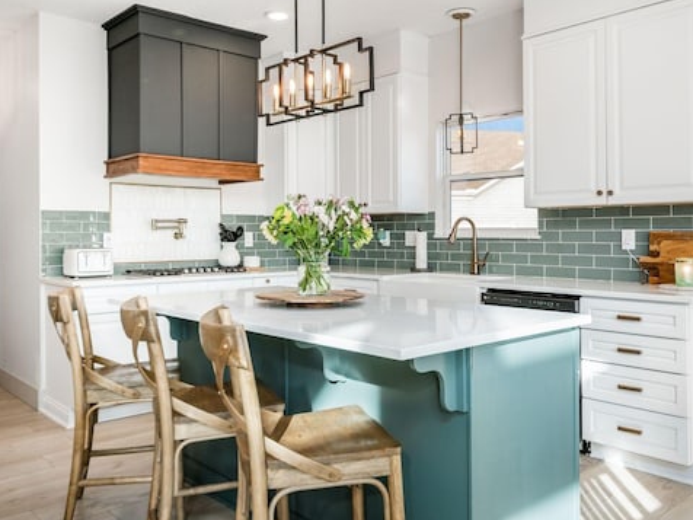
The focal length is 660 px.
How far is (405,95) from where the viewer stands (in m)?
5.16

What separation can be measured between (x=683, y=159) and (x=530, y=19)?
1.32 meters

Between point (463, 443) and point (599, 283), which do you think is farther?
point (599, 283)

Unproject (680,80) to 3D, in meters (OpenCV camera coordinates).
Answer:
(1.75, -0.94, 3.45)

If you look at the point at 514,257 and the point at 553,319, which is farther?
the point at 514,257

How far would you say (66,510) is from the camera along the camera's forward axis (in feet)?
8.79

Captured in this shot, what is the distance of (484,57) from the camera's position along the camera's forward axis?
4869 mm

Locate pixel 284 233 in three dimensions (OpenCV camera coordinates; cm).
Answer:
(-26, -11, 276)

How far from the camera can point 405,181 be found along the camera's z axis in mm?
5162

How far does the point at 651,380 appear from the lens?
3271 millimetres

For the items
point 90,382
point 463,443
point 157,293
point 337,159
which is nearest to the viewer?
point 463,443

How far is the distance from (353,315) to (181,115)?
2.88m

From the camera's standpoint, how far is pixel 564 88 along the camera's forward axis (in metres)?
3.95

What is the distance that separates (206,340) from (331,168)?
406 centimetres

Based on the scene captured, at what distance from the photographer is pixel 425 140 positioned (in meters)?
5.30

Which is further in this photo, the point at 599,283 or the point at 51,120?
the point at 51,120

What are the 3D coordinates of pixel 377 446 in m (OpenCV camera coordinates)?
(0.09, 0.52, 1.87)

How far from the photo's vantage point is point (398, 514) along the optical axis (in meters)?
1.87

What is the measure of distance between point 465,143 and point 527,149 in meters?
0.95

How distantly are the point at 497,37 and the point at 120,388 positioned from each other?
11.8 feet

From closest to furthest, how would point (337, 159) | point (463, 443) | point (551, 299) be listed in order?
point (463, 443), point (551, 299), point (337, 159)

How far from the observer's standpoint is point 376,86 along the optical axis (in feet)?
17.2

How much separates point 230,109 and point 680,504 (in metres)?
3.89
